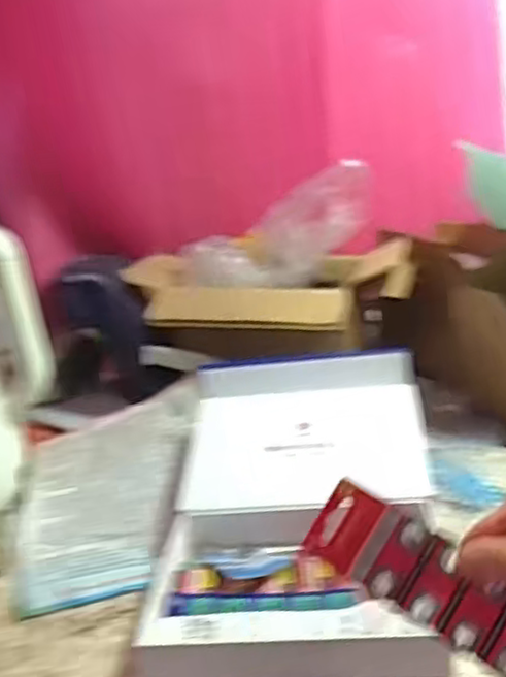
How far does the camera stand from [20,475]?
0.727 meters

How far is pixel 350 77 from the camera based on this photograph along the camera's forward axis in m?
0.857

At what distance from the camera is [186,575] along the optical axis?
552mm

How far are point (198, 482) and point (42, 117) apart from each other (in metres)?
0.527

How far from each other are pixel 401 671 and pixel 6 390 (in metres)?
0.441

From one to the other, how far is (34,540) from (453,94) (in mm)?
685

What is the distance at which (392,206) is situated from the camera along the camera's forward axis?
2.965 ft

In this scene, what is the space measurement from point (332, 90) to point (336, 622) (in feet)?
1.981

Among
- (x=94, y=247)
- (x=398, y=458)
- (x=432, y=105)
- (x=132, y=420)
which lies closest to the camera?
(x=398, y=458)

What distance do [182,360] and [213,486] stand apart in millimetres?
211

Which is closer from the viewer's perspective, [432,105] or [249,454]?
[249,454]

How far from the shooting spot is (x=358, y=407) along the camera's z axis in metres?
0.672

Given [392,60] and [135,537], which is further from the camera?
[392,60]

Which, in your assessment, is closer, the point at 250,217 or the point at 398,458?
the point at 398,458

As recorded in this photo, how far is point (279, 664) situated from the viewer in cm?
46.2

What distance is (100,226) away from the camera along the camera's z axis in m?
0.976

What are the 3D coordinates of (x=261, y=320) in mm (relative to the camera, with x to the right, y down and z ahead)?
(9, -18, 769)

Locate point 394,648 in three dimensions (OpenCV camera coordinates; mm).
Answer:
(92, 202, 464)

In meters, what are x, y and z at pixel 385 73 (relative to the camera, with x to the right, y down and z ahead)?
(0.155, -0.306, 0.870)

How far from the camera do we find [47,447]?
0.771 metres

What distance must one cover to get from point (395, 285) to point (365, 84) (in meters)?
0.253

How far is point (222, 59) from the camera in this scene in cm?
85.8

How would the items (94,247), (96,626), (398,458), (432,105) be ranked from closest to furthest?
(96,626)
(398,458)
(432,105)
(94,247)
